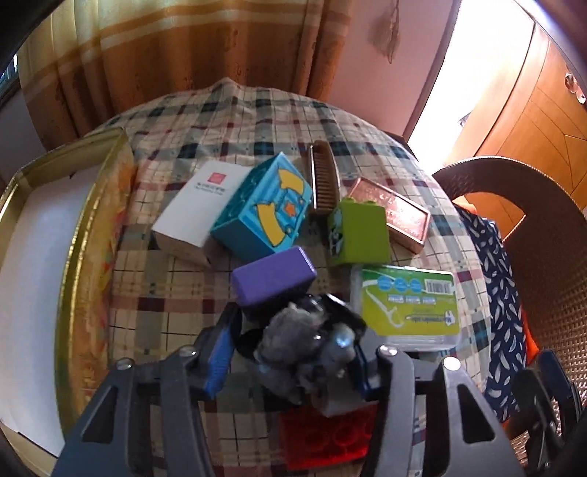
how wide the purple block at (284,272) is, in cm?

1.9

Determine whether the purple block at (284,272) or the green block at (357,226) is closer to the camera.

purple block

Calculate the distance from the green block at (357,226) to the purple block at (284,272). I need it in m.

0.055

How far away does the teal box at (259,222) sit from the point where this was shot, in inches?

4.5

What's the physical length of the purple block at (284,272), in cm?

3.8

